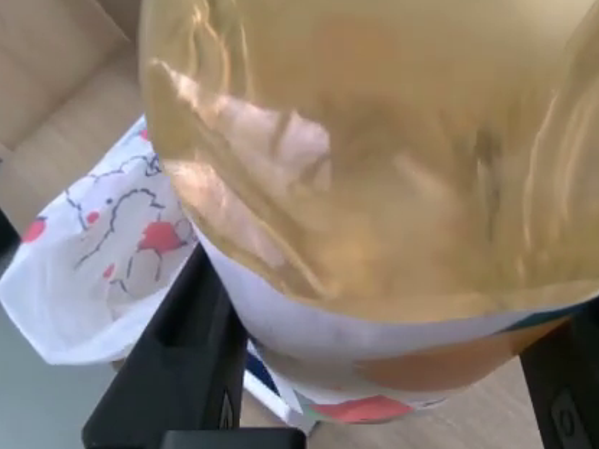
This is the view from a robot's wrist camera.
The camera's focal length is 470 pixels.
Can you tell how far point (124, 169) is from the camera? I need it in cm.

42.2 centimeters.

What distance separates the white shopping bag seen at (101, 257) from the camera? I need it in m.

0.441 meters.

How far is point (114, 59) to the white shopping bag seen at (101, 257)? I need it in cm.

50.0 centimeters.

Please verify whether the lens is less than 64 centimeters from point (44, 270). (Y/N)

Y.

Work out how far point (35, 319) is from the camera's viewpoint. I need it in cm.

37.7 centimeters.

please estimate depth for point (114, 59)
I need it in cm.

81.3 centimeters.

